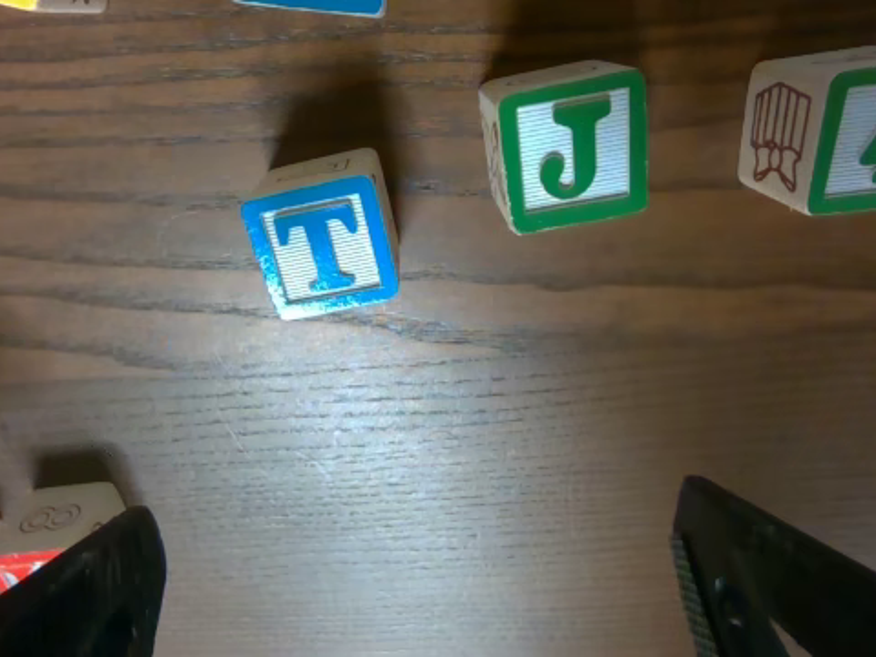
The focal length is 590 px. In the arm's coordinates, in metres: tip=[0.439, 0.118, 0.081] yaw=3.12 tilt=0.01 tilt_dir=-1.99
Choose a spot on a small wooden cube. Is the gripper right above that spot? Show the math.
Small wooden cube: at (318, 212)
Spot straight below the gripper: (400, 321)
Gap right in the image ≈ -0.018 m
Gap up in the image ≈ 0.041 m
Image right, in the arm's axes = (cos(yaw), sin(yaw)) = (cos(3.12), sin(3.12)) = (-1.000, 0.022)
Image up, in the arm's axes = (-sin(yaw), cos(yaw)) = (-0.022, -1.000)
Move = gap right × image right + gap up × image up = -0.018 × (-1.000, 0.022) + 0.041 × (-0.022, -1.000) = (0.017, -0.041) m
Goal = tip + move = (0.439, 0.118) + (0.017, -0.041) = (0.456, 0.077) m
Length of the move = √(0.017² + (-0.041)²) = 0.044 m
Lined up (within 0.02 m)? 0.044 ≥ 0.02, so no
